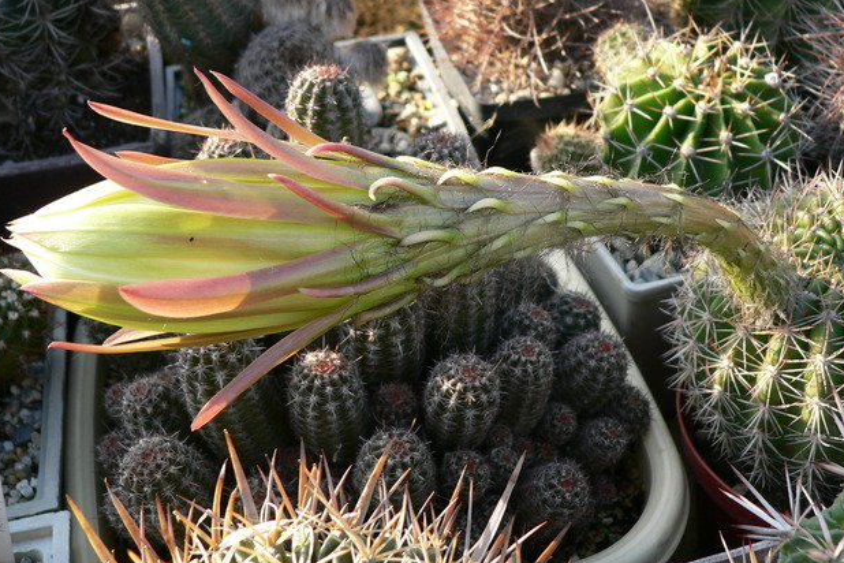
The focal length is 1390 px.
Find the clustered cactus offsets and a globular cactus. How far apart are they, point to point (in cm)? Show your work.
Clustered cactus offsets: at (410, 403), depth ≈ 35.4 cm
Globular cactus: at (694, 111), depth ≈ 41.0 cm
Difference in the image plane ≈ 11.3 cm
Depth difference = 41.0 - 35.4 = 5.6 cm
Total distance = sqrt(difference in the image plane^2 + depth difference^2) = sqrt(11.3^2 + 5.6^2) = 12.6 cm
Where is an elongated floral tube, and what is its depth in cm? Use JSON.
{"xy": [318, 238], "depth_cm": 26.8}
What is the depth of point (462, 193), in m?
0.280
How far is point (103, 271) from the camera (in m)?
0.258
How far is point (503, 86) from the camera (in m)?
0.496
